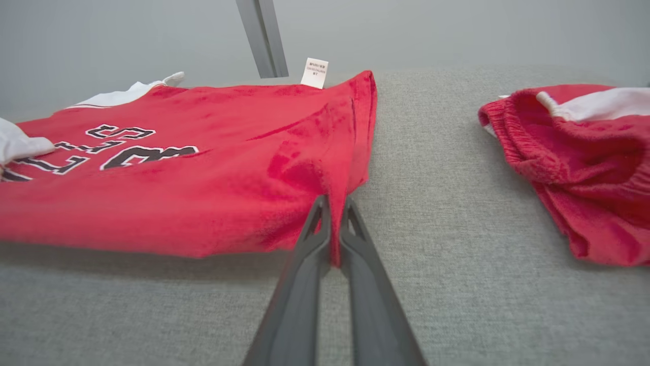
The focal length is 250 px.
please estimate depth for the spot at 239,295 Roughly 14.0 cm
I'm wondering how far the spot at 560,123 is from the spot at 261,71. Roughly 62.5 cm
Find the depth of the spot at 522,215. Roughly 15.4 cm
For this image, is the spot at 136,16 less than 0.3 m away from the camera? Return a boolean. False
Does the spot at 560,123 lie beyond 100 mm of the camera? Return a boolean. True
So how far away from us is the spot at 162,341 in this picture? Roughly 13.0 cm
